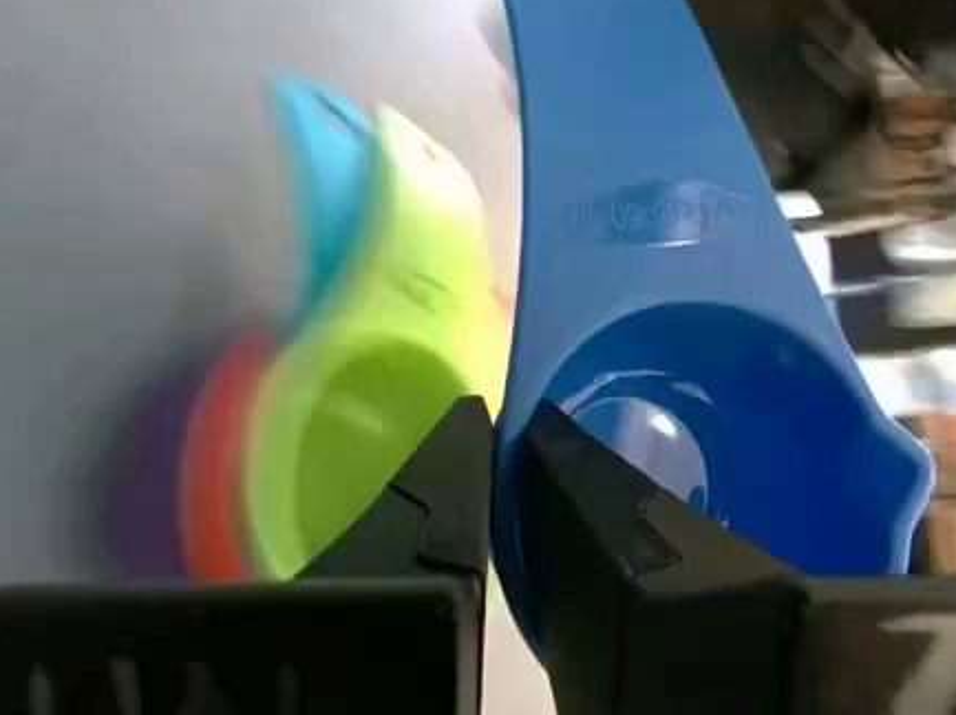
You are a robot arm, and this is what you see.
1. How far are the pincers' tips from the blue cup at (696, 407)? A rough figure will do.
Looks like 3 cm.
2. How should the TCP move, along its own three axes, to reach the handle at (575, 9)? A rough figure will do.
It needs 1 cm right, 6 cm up and 5 cm forward.
